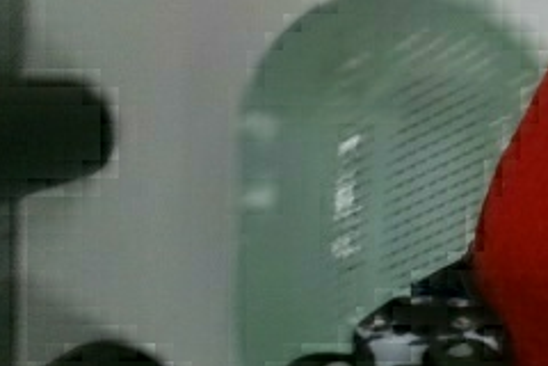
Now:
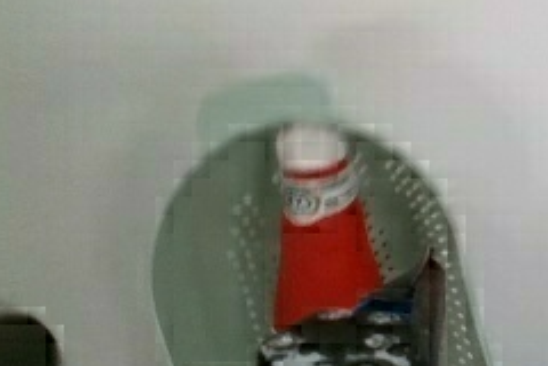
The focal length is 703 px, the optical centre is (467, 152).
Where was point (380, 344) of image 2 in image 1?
on the gripper
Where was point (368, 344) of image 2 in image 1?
on the gripper
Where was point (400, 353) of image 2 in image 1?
on the gripper
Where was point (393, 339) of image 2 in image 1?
on the gripper
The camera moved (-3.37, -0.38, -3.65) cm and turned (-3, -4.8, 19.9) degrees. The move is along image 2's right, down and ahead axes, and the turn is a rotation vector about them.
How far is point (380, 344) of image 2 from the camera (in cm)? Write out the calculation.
Match in image 1: it moves with the camera, so can't triangulate
Estimated depth ≈ 11.3 cm
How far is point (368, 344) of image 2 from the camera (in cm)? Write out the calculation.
Match in image 1: it moves with the camera, so can't triangulate
Estimated depth ≈ 11.4 cm
